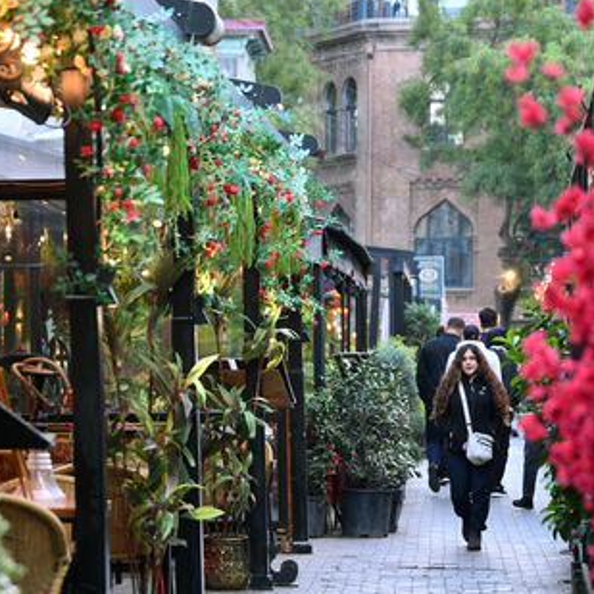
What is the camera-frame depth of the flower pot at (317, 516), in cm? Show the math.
Edges: (317, 495), (317, 537)
True size across the view: about 38.5 cm
Apparent size = 537 - 495 = 42 px
Focal length: about 2100 px
Depth = focal length * true size / apparent size = 2100 * 38.5 / 42 = 1925.0 cm
